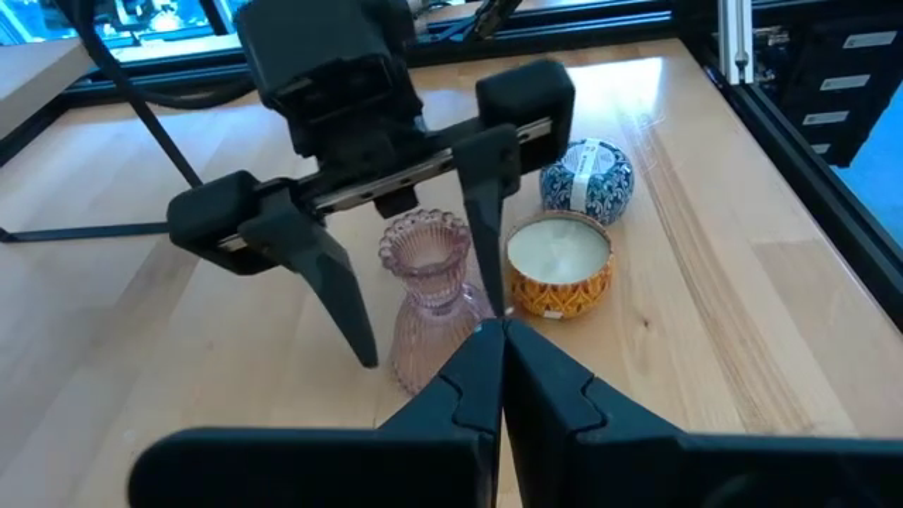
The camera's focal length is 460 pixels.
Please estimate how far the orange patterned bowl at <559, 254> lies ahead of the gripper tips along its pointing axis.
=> 14.4 cm
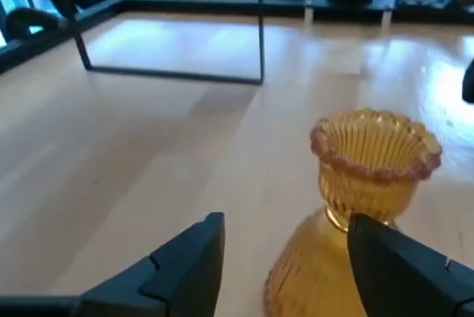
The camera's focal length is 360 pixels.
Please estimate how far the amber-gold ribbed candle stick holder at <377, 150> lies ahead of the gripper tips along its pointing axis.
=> 1.3 cm
